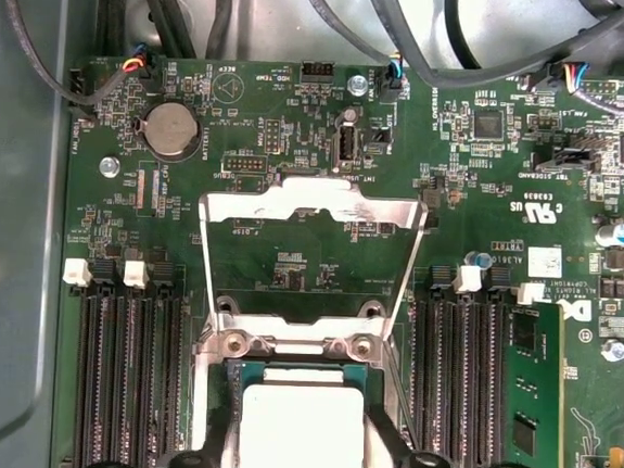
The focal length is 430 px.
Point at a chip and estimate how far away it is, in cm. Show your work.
Location: (489, 118)
Edges: (488, 110), (488, 139)
Apparent span = 139 − 110 = 29 px
True span ≈ 1.2 cm
Depth = focal length × true span ÷ apparent span = 430 × 1.2 ÷ 29 = 17.8 cm
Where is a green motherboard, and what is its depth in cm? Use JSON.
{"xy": [513, 167], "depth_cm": 16.7}
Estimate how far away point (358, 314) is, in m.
0.163
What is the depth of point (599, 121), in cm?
16.8
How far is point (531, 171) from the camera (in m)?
0.167
